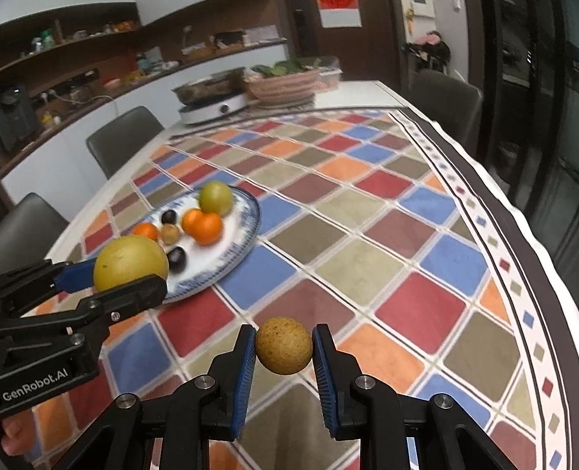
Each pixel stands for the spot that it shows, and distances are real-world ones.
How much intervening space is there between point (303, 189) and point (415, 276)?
0.668 feet

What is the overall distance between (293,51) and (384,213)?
2.04 m

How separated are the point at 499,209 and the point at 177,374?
0.44 meters

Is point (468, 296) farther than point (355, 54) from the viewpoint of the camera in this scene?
No

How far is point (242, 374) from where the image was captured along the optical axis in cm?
7.6

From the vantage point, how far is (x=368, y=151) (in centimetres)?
44.9

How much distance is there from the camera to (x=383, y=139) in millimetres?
483

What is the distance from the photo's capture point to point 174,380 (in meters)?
0.19

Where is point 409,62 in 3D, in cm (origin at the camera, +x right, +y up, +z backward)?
(98.9, 145.9, -171.0)

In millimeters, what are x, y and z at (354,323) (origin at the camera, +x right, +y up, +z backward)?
(56, -75, -213)

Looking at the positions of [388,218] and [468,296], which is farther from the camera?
[388,218]

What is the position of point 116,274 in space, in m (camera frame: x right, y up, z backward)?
(-0.095, -0.020, -0.123)

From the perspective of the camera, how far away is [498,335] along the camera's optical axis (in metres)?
0.17

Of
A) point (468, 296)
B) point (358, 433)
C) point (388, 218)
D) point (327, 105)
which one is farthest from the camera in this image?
point (327, 105)

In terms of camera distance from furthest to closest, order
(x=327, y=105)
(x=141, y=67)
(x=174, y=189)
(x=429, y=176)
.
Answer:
1. (x=141, y=67)
2. (x=327, y=105)
3. (x=174, y=189)
4. (x=429, y=176)

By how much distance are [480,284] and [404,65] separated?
7.473 ft

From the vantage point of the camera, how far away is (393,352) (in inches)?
7.32

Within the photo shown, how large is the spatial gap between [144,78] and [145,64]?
0.39 meters

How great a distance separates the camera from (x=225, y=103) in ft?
2.46

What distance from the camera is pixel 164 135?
84.2cm

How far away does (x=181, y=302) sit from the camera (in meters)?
0.26

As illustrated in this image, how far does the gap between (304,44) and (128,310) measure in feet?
8.03

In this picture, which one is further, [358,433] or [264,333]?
[264,333]
